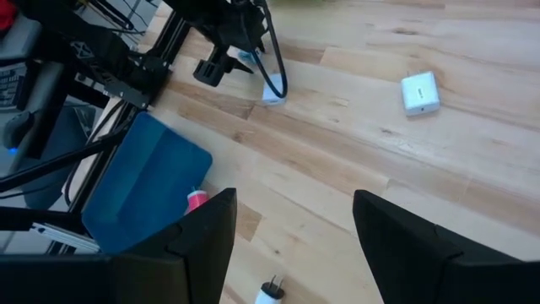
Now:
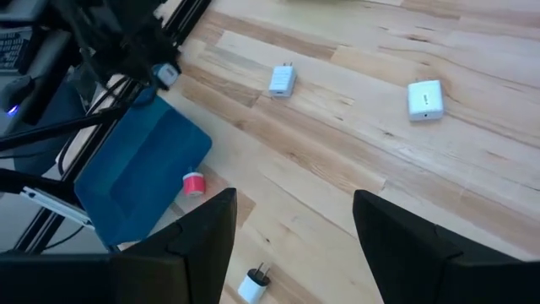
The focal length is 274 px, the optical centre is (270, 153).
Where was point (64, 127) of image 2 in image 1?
[66, 158]
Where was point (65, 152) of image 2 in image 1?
[70, 183]
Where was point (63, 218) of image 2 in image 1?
[74, 249]
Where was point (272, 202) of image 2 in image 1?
[277, 212]
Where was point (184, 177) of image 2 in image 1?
[188, 196]
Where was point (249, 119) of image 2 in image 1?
[246, 131]
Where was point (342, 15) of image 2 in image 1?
[327, 16]
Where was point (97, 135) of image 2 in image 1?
[99, 163]
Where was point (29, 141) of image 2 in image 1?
[33, 177]
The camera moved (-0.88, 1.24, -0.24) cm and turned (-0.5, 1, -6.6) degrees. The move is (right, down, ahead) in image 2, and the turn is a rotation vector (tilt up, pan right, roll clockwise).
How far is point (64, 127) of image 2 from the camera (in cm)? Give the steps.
Match in image 1: (66, 158)
Lens distortion: small
Corrected for the turn = (66, 158) rotated by (0.5, -1, 6.6) degrees = (59, 132)
Shift in x = 59 − 64 = -5 px, too small to triangulate
Estimated depth ≈ 54.7 cm
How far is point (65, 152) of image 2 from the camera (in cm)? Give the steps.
Match in image 1: (70, 183)
Lens distortion: small
Corrected for the turn = (70, 183) rotated by (0.5, -1, 6.6) degrees = (61, 157)
Shift in y = 157 − 152 = 5 px, too small to triangulate
Estimated depth ≈ 71.1 cm
